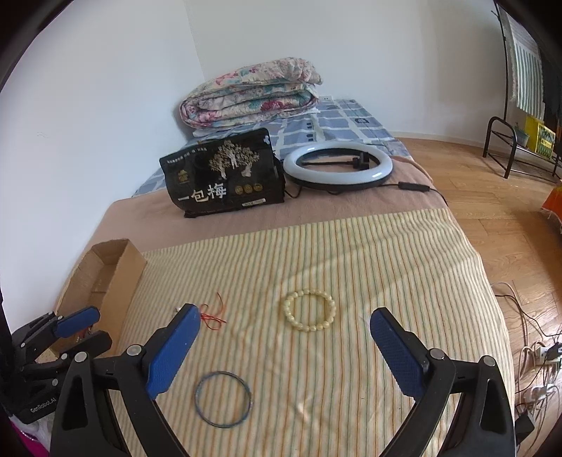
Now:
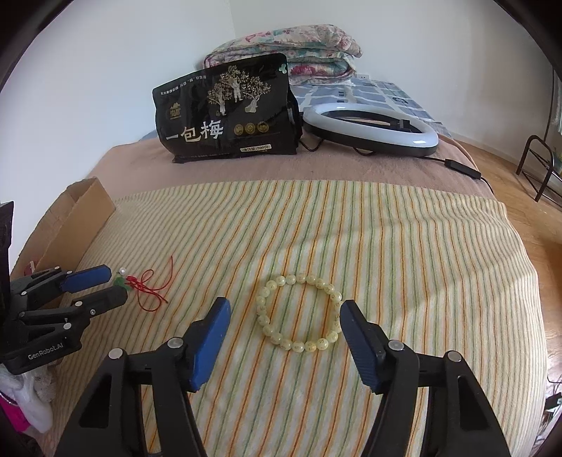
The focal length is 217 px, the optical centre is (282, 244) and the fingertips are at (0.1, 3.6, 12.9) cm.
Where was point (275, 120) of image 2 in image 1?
[266, 180]
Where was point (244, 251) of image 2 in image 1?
[268, 281]
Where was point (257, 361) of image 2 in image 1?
[292, 341]
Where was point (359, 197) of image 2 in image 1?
[334, 232]
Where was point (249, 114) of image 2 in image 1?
[246, 178]
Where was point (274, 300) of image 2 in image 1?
[294, 306]
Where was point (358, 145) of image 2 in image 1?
[329, 189]
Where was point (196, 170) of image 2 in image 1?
[209, 224]
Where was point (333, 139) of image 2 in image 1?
[310, 186]
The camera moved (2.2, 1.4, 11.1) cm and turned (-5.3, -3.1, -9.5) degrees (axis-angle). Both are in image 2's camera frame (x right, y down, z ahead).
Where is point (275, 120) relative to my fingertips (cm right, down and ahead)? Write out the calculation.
In image 1: (266, 180)
Lens distortion: too large to triangulate
Depth ≈ 25.0 cm
Right of the camera ≈ -1.0 cm
Down from the camera ≈ -16.3 cm
From the fingertips = (right, down, depth) - fingertips = (-1.0, -16.3, 25.0) - (0.1, 3.6, 12.9) = (-1.1, -19.9, 12.1) cm
Would closing now pinch that exact spot? no
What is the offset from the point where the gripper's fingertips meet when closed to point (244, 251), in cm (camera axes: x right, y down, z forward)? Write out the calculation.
In image 1: (268, 281)
Lens distortion: small
Corrected for the turn = (268, 281) rotated by (5.3, 3.1, 9.5) degrees = (276, 259)
Shift in x = 276 - 244 = 32 px
Pixels from centre = 276 - 282 = -6 px
Depth = (focal length × move right - pixels from centre × move ahead) / shift = (217 × 2.2 - (-6) × 11.1) / 32 = (477.4 - (-66.6)) / 32 = 544 / 32 = 17.0 cm
Right of the camera = (x - centre x) × depth / focal length = (244 - 282) × 17.0 / 217 = -3.0 cm
Down from the camera = (y - centre y) × depth / focal length = (251 - 244) × 17.0 / 217 = 0.5 cm
From the fingertips = (right, down, depth) - fingertips = (-3.0, 0.5, 17.0) - (0.1, 3.6, 12.9) = (-3.1, -3.1, 4.1) cm
Would closing now pinch that exact spot? no
